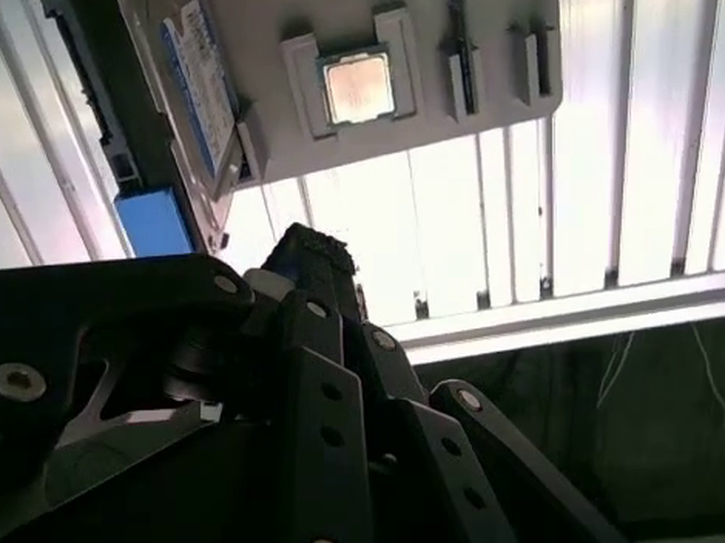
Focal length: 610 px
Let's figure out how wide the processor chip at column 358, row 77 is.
3.3 cm
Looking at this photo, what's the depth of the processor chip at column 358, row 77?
Around 31.0 cm.
